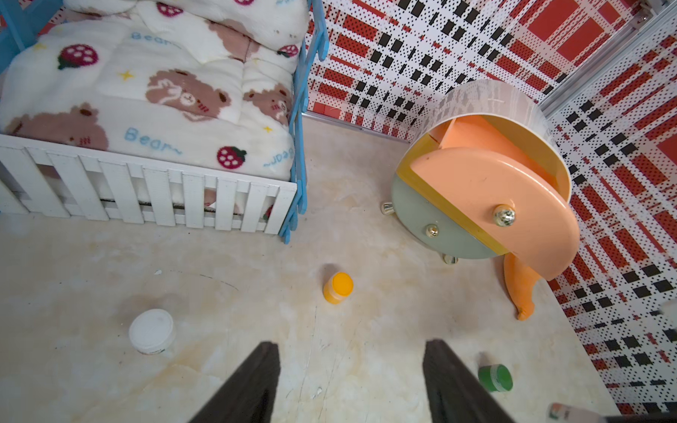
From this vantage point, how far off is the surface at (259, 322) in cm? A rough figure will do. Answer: About 31 cm
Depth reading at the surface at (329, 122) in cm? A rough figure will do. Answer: About 59 cm
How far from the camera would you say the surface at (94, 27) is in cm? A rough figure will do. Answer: About 30 cm
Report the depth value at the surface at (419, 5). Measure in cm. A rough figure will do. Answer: About 46 cm
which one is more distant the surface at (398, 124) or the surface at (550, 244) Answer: The surface at (398, 124)
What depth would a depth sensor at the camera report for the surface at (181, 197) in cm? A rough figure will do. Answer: About 29 cm
